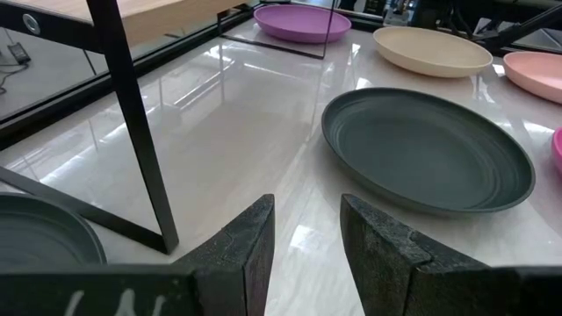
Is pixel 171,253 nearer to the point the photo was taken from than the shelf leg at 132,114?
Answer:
Nope.
